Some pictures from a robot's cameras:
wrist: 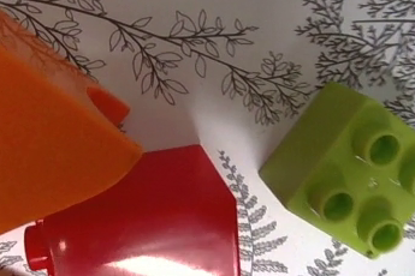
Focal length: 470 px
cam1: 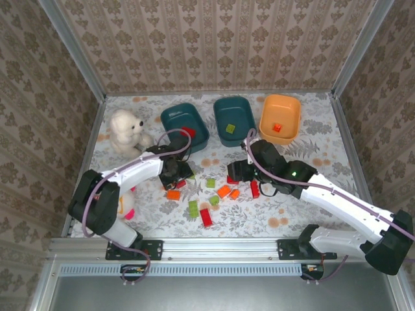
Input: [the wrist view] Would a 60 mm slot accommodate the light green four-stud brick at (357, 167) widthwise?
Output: Yes
